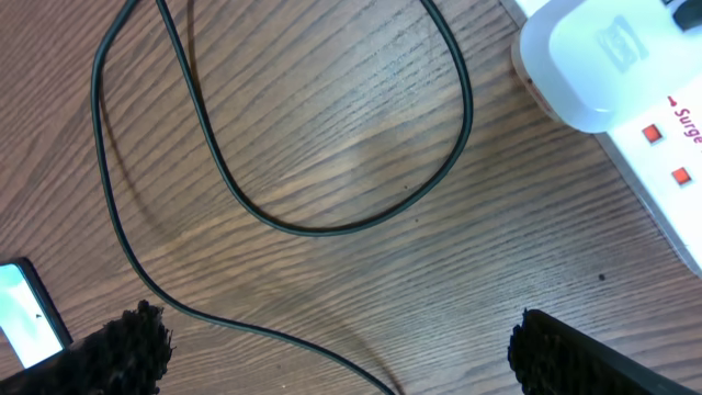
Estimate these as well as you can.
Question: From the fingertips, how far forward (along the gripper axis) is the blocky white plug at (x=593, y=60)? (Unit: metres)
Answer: Around 0.052 m

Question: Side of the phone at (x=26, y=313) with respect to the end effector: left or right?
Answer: Left

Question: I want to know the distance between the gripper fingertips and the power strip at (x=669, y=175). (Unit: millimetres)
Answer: Around 152 mm

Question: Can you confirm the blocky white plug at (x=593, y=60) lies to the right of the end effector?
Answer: Yep

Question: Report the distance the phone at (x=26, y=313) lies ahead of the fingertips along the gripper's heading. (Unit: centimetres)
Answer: Around 17.7 cm

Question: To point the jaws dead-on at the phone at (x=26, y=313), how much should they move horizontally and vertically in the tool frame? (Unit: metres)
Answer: 0.297 m left, 0.162 m down

